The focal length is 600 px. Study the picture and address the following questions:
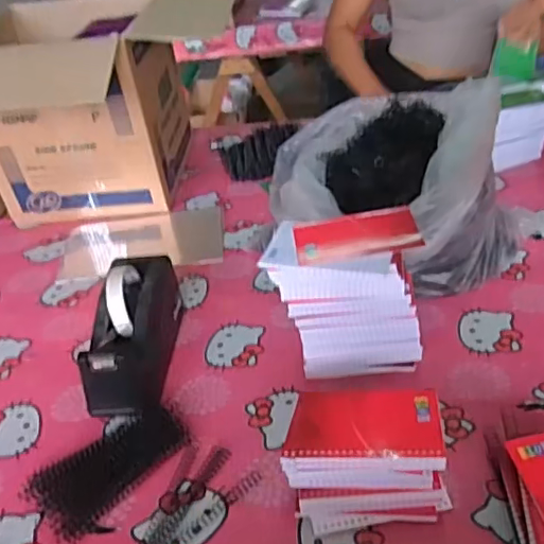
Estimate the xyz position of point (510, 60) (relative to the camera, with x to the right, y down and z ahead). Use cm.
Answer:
(45.3, -39.9, 113.9)

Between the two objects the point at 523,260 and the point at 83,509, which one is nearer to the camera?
the point at 83,509

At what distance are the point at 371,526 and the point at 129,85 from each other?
0.735m

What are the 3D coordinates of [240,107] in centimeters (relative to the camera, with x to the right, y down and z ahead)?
(-13.7, -72.5, 272.6)

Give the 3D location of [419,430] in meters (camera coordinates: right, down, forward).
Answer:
(0.134, 0.144, 0.526)

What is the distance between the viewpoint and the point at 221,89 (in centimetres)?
242.9

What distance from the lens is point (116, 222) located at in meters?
1.077

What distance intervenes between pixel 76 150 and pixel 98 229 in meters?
0.138

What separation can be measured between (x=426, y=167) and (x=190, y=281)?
37.9 cm

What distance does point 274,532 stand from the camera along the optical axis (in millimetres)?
541

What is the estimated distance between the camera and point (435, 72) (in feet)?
4.348

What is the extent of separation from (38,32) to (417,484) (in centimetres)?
115.3

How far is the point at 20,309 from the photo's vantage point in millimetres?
903

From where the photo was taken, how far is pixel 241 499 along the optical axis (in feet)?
1.884

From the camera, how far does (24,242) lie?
3.522 ft

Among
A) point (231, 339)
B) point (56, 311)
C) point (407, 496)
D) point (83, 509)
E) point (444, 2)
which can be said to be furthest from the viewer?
point (444, 2)

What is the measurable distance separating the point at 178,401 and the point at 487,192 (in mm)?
488

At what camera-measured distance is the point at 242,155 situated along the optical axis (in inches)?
48.15

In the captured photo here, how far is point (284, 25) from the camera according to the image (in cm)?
223.4

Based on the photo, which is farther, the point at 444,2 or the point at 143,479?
the point at 444,2

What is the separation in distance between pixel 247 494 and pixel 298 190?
40.8 cm

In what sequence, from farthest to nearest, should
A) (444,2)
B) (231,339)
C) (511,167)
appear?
(444,2) > (511,167) > (231,339)
